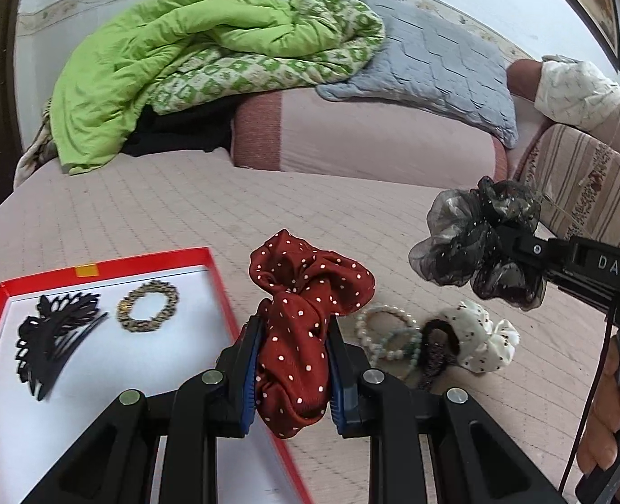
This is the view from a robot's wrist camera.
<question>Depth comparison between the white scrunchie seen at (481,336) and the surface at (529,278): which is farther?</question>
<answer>It would be the white scrunchie seen at (481,336).</answer>
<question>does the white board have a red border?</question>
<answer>Yes, the board's edge is red.</answer>
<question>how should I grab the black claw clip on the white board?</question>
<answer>grip its body gently, avoid bending the teeth</answer>
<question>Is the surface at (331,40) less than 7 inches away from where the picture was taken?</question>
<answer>No</answer>
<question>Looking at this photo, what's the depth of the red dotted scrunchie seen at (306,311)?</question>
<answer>Approximately 3.9 inches.</answer>
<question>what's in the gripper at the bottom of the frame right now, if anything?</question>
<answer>a dark red scrunchie with white dots</answer>
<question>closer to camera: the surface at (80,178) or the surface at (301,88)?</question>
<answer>It's the surface at (80,178).</answer>
